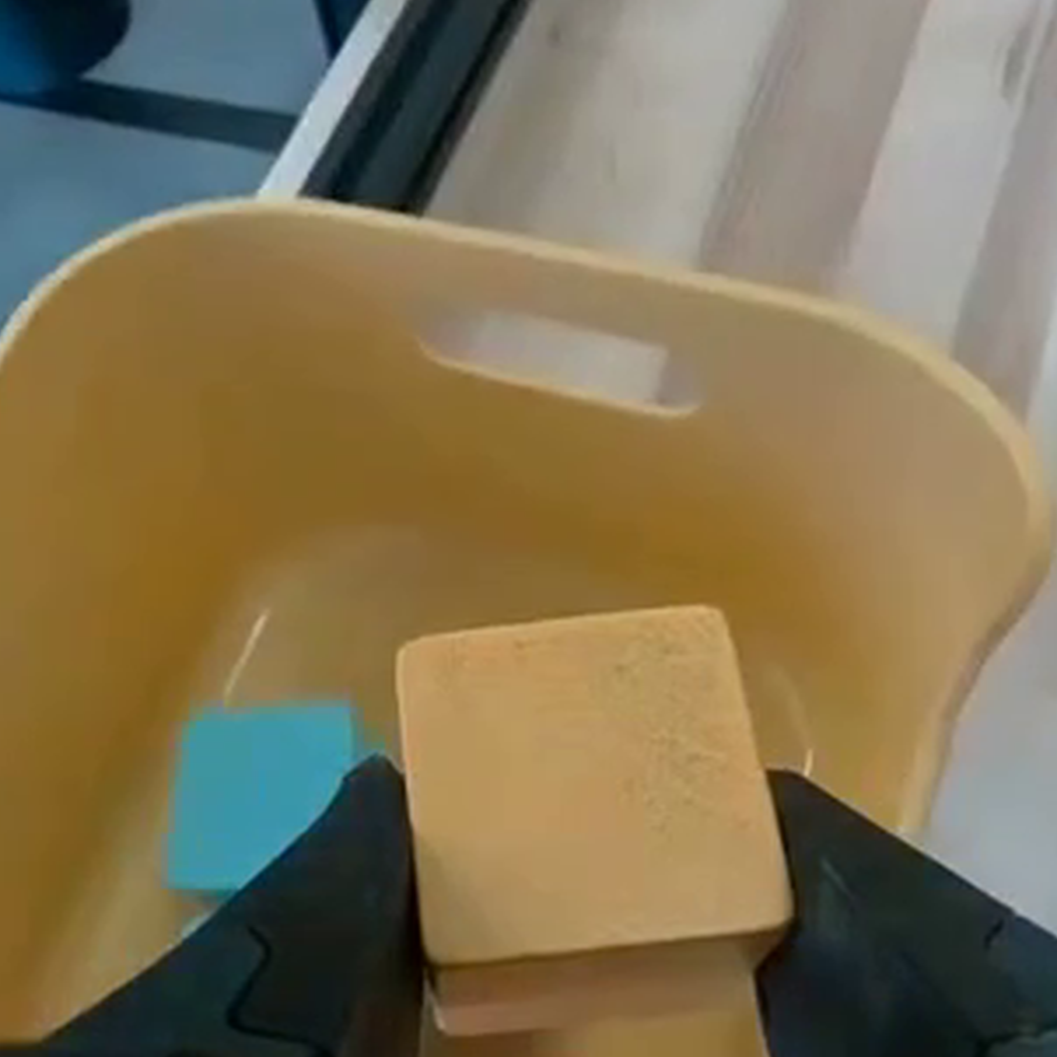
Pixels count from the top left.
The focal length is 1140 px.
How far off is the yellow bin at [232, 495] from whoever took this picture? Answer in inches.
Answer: 8.0
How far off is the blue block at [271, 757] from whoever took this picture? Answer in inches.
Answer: 6.9
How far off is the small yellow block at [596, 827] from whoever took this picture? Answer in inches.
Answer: 3.5
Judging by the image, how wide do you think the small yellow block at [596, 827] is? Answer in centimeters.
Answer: 2.8
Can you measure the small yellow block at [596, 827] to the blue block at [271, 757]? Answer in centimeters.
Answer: 9.6
